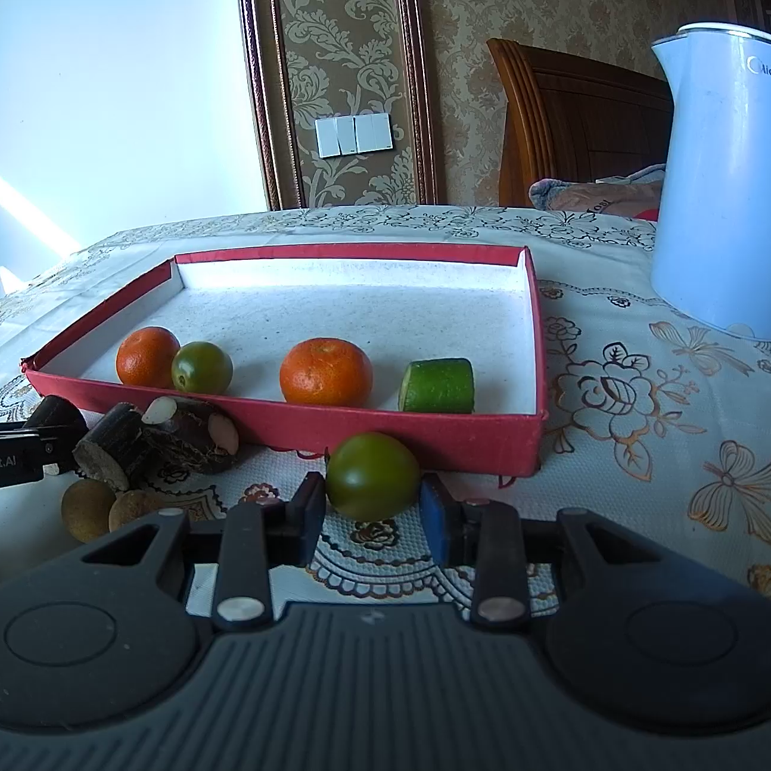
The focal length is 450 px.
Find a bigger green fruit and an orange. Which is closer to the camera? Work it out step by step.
Bigger green fruit: at (372, 481), depth ≈ 13.4 cm
Orange: at (323, 371), depth ≈ 20.0 cm
Depths: 13.4 < 20.0
Closer: bigger green fruit
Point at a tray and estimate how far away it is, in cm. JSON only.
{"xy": [402, 301], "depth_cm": 31.6}
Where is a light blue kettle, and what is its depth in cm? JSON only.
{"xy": [740, 245], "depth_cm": 22.3}
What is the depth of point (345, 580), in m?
0.144
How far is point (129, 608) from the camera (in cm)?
5.1
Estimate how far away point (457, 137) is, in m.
1.044
